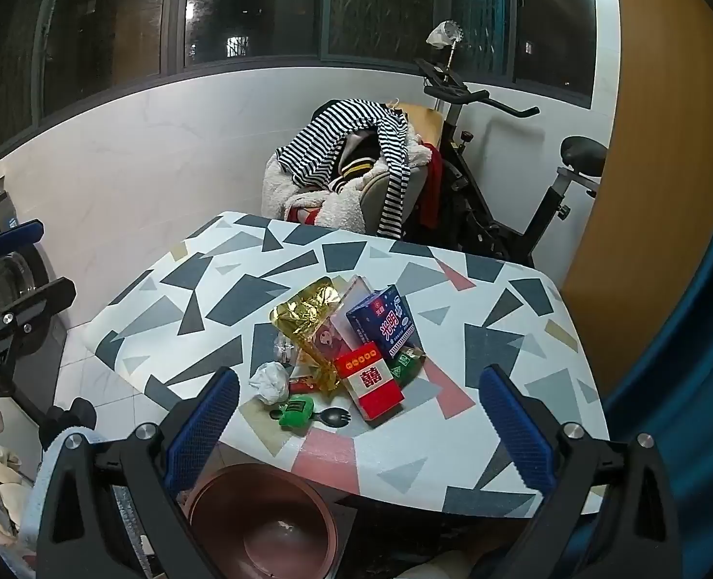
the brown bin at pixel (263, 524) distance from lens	19in
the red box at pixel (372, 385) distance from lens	14in
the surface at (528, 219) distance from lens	47in
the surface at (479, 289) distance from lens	23in
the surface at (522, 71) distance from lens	40in
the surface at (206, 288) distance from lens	22in
